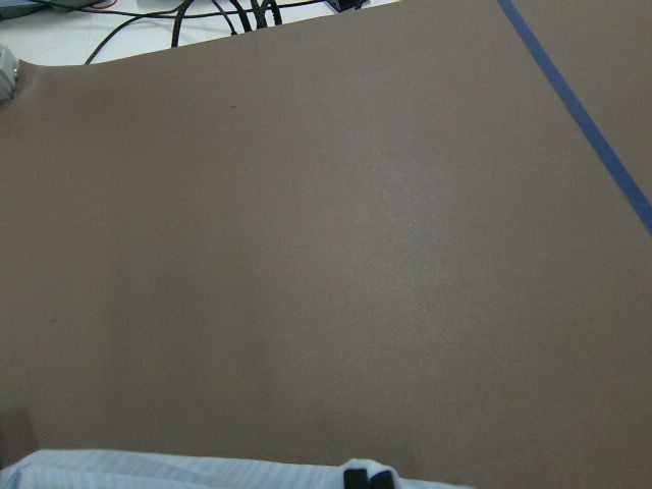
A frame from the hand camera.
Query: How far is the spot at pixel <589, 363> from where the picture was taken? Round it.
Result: That's 22 centimetres.
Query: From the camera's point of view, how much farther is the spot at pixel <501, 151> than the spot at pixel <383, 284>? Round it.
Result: That's about 4 centimetres.
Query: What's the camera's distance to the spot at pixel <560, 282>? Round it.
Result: Roughly 24 centimetres.
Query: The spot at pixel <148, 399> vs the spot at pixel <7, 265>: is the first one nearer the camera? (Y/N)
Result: Y
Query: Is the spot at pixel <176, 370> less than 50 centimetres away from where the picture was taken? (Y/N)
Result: Y
